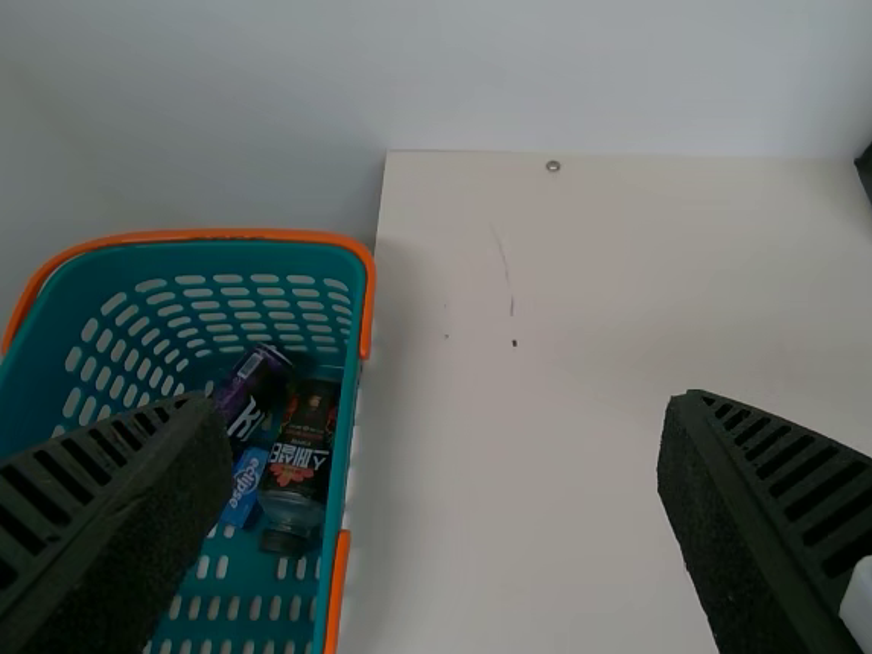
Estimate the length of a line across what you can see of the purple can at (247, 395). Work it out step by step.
Real size ≈ 5.3 cm
Edge pixels: (226, 377), (269, 414)
Size in pixels = √((269 − 226)² + (414 − 377)²) = 57 px
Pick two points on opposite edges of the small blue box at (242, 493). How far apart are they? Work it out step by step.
Real size ≈ 7.2 cm
Edge pixels: (234, 524), (254, 448)
Size in pixels = √((254 − 234)² + (524 − 448)²) = 79 px
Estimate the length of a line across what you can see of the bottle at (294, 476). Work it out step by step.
Real size ≈ 15.6 cm
Edge pixels: (282, 552), (311, 381)
Size in pixels = √((311 − 282)² + (552 − 381)²) = 173 px
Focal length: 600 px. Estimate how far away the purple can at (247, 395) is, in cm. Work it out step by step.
Distance = focal length × real size ÷ size in pixels = 600 × 5.3 ÷ 57 = 55.8 cm
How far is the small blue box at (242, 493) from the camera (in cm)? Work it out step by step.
Distance = focal length × real size ÷ size in pixels = 600 × 7.2 ÷ 79 = 54.7 cm
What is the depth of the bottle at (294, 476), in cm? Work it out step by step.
Distance = focal length × real size ÷ size in pixels = 600 × 15.6 ÷ 173 = 54.1 cm
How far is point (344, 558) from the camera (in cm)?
36.3
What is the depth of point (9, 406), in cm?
41.8
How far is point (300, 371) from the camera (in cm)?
64.0
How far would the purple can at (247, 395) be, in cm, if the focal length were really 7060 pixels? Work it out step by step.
Distance = focal length × real size ÷ size in pixels = 7060 × 5.3 ÷ 57 = 656.5 cm
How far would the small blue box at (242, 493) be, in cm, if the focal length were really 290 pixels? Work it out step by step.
Distance = focal length × real size ÷ size in pixels = 290 × 7.2 ÷ 79 = 26.4 cm
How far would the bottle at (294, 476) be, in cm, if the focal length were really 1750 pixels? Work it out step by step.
Distance = focal length × real size ÷ size in pixels = 1750 × 15.6 ÷ 173 = 157.8 cm
